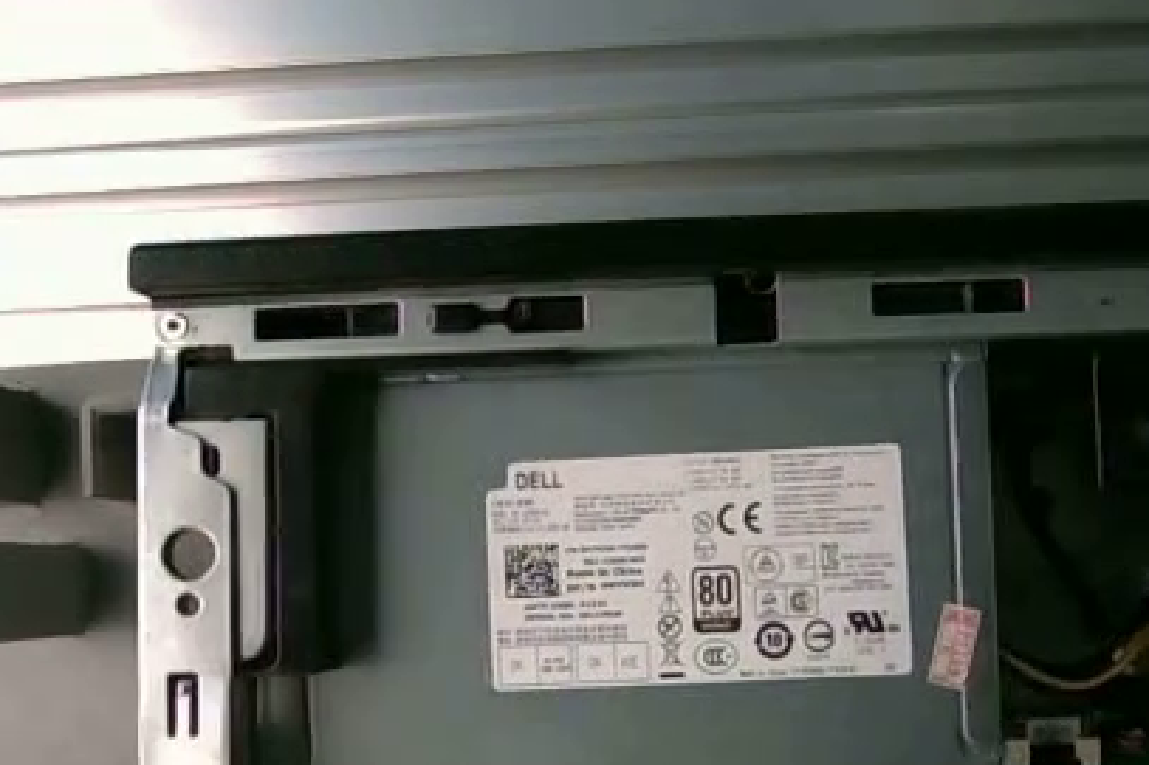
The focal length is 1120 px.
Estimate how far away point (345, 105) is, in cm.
37.6
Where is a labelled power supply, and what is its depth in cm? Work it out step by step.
Position in the image: (650, 565)
Edge pixels: (367, 582), (993, 559)
Apparent size = sqrt((993 - 367)**2 + (582 - 559)**2) = 626 px
Actual size ~ 11.7 cm
Depth = focal length * actual size / apparent size = 1120 * 11.7 / 626 = 20.9 cm
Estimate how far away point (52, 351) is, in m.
0.38
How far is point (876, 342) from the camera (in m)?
0.20
